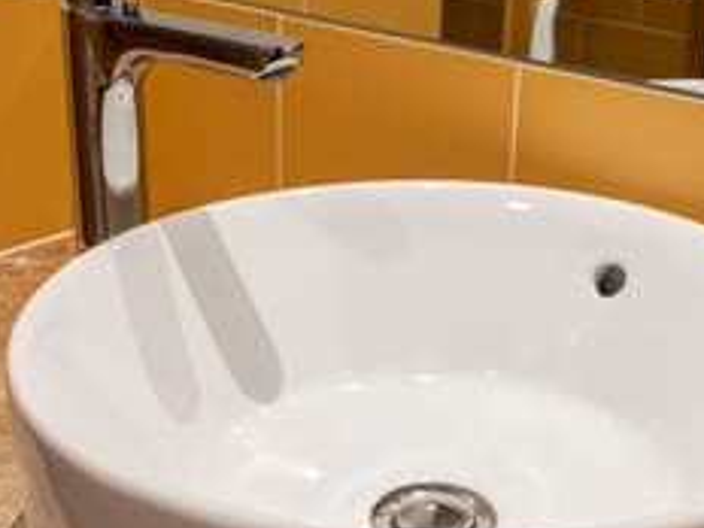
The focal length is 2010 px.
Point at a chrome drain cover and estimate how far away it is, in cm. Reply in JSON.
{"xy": [435, 511], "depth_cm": 104.0}
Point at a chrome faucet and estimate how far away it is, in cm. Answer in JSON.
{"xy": [125, 62], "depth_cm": 115.6}
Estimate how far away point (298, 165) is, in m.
1.332
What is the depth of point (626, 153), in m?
1.174
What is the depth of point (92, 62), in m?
1.170
